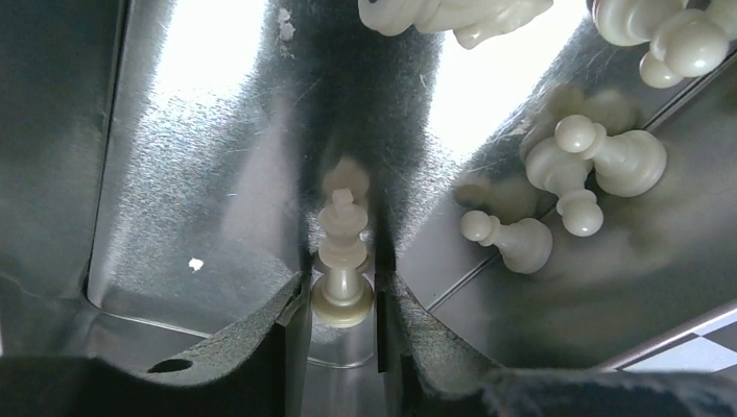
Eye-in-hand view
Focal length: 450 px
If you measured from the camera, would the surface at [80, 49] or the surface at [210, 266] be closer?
the surface at [80, 49]
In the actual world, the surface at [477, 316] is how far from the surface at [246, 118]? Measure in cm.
9.0 cm
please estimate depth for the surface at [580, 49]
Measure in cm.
9.1 cm
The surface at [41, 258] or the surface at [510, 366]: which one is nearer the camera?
the surface at [41, 258]
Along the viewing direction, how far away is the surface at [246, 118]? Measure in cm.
10.5 cm
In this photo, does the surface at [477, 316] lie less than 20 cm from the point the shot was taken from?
yep
